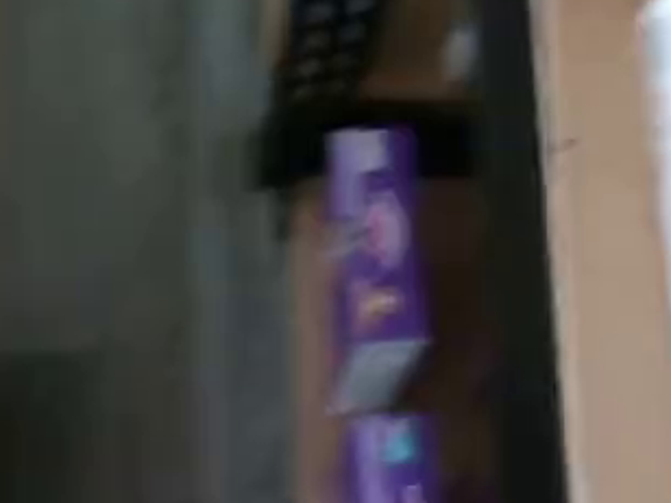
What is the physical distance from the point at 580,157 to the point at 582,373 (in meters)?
0.056

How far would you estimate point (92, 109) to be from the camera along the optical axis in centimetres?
111.4

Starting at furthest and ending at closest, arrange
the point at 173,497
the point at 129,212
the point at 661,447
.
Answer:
1. the point at 129,212
2. the point at 173,497
3. the point at 661,447

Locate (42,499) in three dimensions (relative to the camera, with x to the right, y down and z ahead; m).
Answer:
(-0.216, 0.184, 0.999)

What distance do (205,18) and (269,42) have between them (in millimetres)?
58

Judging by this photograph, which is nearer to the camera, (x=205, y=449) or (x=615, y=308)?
(x=615, y=308)

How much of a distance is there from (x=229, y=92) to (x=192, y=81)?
3.2cm

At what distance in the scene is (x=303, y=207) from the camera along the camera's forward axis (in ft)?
3.391

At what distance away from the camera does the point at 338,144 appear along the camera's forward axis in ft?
2.710

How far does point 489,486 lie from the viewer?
871 mm

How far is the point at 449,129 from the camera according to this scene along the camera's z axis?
3.288 feet

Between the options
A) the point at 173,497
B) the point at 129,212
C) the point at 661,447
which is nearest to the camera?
the point at 661,447

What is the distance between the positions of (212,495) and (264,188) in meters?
0.255

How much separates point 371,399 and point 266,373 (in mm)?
143

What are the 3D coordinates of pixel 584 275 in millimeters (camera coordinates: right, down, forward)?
(61, 6, 318)

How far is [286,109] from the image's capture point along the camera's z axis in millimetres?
967

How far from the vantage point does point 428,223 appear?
1.038 metres

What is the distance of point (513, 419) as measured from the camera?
35.2 cm

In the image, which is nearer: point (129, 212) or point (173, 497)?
point (173, 497)

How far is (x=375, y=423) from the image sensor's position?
0.763 meters

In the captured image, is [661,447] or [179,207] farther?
[179,207]

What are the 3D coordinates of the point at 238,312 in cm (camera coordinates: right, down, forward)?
(-7.8, 4.9, 106.8)

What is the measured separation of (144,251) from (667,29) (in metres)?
0.787
